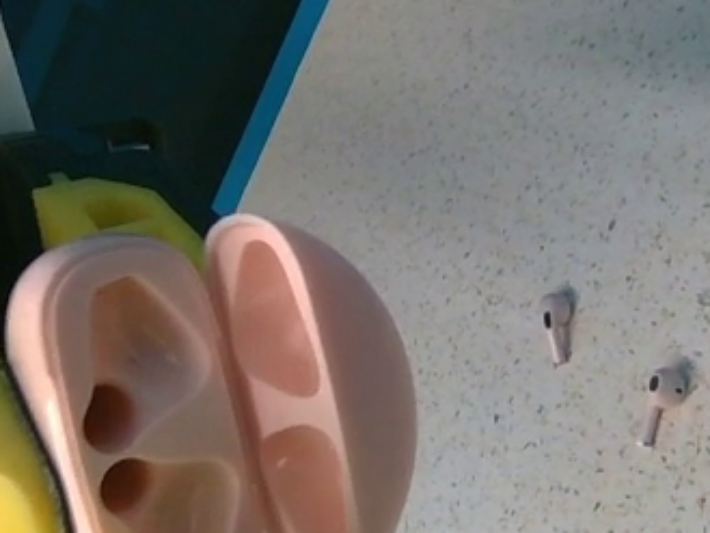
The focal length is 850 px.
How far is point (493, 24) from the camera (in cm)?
50.4
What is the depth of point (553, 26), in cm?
45.9
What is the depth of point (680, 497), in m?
0.316
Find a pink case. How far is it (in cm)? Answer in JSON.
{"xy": [223, 411], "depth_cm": 10.2}
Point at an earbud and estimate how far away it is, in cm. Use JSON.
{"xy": [555, 307], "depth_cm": 37.9}
